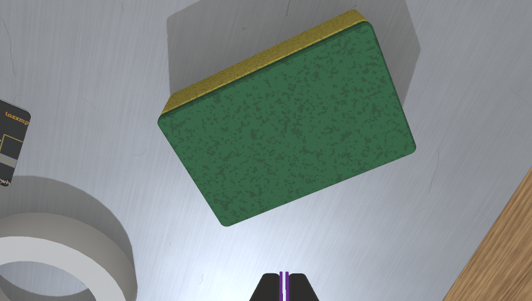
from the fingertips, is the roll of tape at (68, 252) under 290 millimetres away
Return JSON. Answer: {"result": true}
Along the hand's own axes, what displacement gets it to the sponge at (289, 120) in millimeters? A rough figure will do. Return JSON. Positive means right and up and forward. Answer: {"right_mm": 3, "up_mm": 6, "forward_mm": 104}
